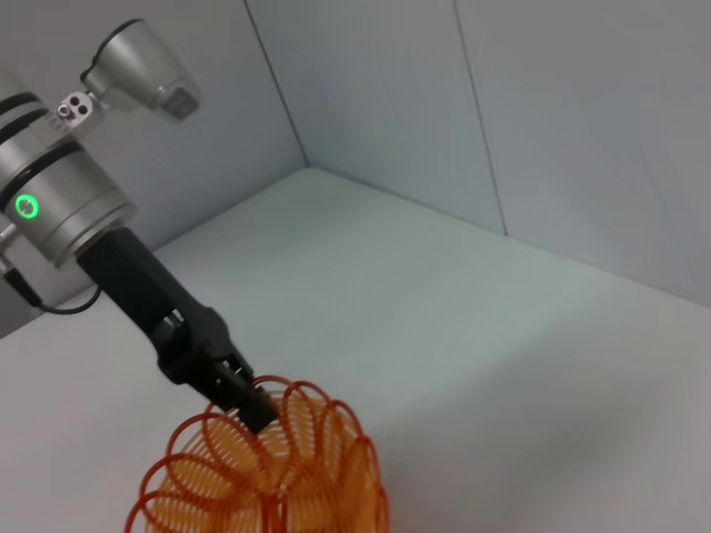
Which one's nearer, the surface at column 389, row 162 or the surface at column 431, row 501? the surface at column 431, row 501
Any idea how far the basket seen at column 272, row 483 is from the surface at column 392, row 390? 11.6 cm
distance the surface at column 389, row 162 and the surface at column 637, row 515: 45.8 cm
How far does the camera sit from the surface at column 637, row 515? 35.5 cm
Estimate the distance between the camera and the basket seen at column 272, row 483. 42.1 cm
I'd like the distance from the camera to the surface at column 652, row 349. 44.7 cm
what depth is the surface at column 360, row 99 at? 70.0 cm
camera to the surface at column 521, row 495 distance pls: 38.7 cm
